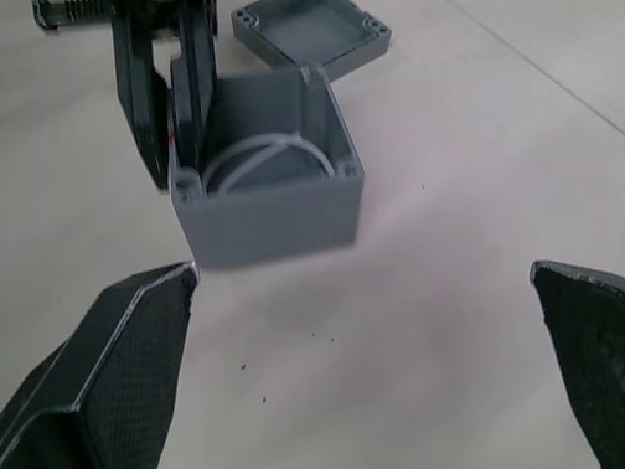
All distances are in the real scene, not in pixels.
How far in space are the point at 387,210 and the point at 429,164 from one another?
39mm

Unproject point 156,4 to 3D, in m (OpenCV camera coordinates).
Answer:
(-0.059, -0.087, 0.188)

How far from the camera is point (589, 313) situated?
81mm

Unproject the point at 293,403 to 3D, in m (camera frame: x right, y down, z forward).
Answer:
(-0.008, 0.066, 0.187)

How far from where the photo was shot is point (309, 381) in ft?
0.631

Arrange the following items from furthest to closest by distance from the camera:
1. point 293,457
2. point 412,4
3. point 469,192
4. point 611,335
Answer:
point 412,4, point 469,192, point 293,457, point 611,335

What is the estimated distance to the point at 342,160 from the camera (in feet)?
0.595

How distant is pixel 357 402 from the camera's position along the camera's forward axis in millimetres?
188

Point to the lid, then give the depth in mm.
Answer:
[309, 25], 325 mm

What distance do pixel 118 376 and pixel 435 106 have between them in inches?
9.99

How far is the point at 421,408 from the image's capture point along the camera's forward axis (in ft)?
0.611

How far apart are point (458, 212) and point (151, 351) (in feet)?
0.621

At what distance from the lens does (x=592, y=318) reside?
3.14 inches

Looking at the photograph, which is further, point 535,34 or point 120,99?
point 535,34

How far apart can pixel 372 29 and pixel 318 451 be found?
24.7 centimetres

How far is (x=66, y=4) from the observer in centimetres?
18.7

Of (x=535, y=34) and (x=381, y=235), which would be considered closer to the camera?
(x=381, y=235)

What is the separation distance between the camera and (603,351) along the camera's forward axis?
0.250 feet
